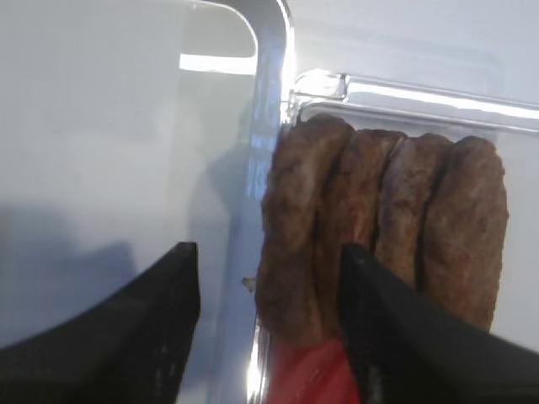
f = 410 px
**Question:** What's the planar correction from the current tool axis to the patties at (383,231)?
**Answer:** Move the gripper 3.9 cm to the right and 0.2 cm up.

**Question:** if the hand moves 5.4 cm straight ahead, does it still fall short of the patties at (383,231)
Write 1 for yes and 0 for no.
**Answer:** 0

